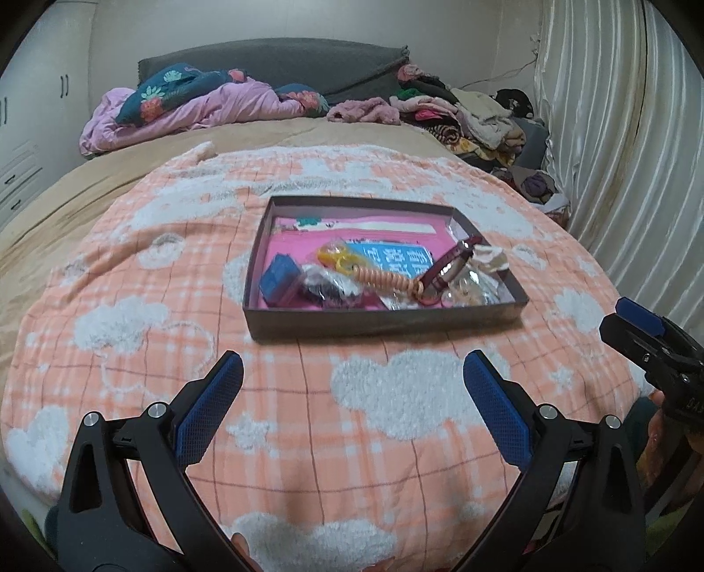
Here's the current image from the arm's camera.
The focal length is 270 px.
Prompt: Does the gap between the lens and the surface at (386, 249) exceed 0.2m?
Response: Yes.

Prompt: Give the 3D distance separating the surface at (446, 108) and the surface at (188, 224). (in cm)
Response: 173.6cm.

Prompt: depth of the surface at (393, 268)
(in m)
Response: 0.333m.

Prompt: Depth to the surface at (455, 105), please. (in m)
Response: 1.519m.

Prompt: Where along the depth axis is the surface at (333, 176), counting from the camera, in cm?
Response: 57.8cm.

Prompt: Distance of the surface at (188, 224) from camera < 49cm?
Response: Yes.

